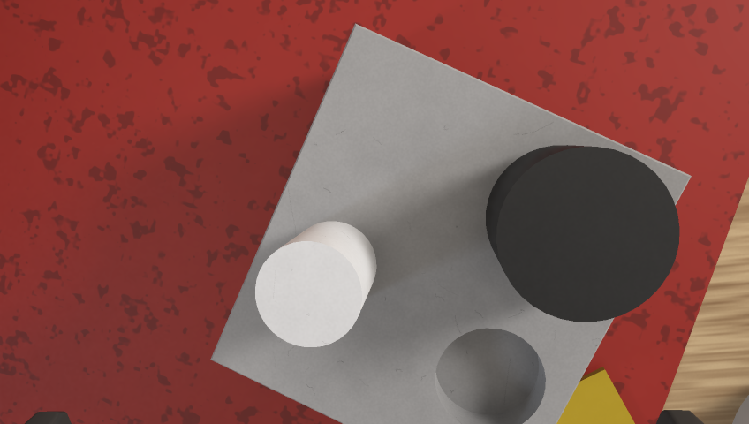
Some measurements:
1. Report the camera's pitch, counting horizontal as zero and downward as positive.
About 81 deg
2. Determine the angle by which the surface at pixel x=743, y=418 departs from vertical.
About 3 deg
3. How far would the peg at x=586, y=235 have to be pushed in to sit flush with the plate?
About 31 millimetres
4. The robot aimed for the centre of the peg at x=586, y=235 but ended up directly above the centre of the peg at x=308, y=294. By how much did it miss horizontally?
About 66 millimetres
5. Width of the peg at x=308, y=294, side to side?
About 26 millimetres
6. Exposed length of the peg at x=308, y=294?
About 34 millimetres
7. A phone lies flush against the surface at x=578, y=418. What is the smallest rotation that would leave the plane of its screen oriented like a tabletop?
About 0 deg
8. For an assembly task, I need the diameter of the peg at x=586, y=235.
About 41 millimetres
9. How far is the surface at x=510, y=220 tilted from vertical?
About 90 deg
